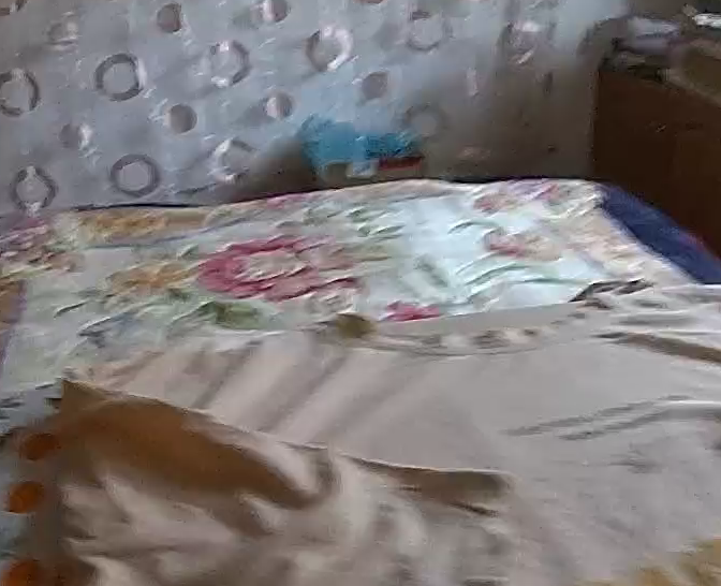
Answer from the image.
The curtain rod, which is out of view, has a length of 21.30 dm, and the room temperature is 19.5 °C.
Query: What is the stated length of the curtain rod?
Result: 21.30 dm
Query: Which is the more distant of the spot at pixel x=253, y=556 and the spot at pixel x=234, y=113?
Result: the spot at pixel x=234, y=113
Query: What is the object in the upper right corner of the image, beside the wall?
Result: It is a brown piece of furniture with items on top of it.
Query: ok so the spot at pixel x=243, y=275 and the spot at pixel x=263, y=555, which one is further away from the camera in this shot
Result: the spot at pixel x=243, y=275
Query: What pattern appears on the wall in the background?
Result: Circles and rings
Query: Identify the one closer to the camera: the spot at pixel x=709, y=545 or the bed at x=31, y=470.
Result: the spot at pixel x=709, y=545
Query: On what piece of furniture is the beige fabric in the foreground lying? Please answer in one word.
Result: Bed
